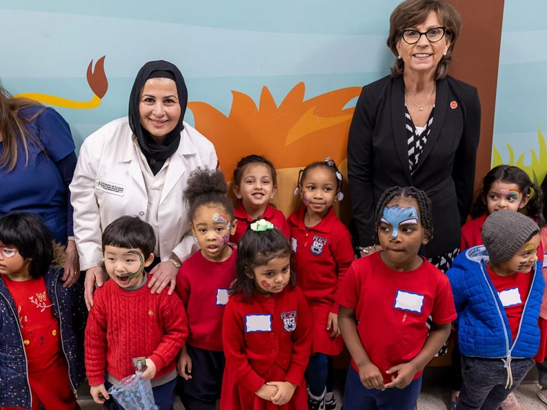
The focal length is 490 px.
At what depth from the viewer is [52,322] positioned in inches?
88.4

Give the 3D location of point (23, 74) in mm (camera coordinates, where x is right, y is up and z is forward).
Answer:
(-1290, 671, 2535)

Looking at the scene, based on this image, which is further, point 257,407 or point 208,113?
point 208,113

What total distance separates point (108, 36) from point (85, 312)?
1391 millimetres

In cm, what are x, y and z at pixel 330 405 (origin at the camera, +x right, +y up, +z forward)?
(31, -111, 273)

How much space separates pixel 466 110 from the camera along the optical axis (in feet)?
7.81

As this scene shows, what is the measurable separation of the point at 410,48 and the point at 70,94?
1724mm

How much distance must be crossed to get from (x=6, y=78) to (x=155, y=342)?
156 cm

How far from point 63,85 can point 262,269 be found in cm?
146

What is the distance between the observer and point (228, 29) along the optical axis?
2.55 meters

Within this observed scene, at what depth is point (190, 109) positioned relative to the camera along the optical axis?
2642mm

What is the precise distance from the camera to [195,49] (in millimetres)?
2561

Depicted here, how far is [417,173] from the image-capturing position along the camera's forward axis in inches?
93.3

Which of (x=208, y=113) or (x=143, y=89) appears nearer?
(x=143, y=89)

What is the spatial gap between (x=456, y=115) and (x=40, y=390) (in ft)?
7.66

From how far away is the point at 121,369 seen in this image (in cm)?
220

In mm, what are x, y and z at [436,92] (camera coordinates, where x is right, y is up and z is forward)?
(784, 540, 2382)

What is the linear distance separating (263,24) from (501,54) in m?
1.27

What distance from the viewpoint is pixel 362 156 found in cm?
246

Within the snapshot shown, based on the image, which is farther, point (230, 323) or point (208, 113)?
point (208, 113)

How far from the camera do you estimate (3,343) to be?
7.17 feet
